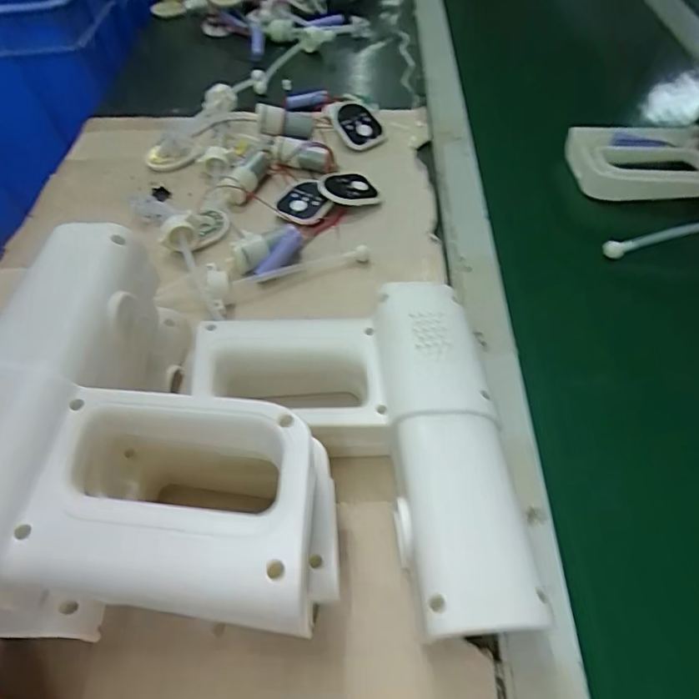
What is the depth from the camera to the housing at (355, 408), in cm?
28.7
